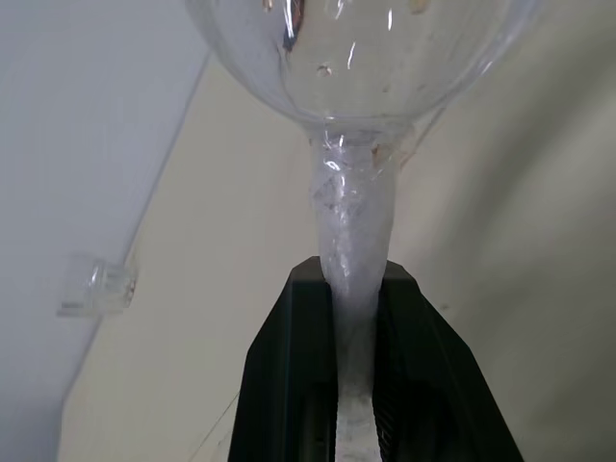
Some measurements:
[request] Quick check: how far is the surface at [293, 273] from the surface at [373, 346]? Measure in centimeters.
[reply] 2.1cm.
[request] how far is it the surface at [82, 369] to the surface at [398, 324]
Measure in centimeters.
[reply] 70.1cm.
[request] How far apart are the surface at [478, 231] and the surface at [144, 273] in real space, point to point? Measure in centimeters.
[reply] 43.3cm.
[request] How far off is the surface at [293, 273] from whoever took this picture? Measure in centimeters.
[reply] 7.8cm.
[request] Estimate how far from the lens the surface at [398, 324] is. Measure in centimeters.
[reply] 6.5cm.
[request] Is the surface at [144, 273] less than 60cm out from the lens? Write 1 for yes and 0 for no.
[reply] 1
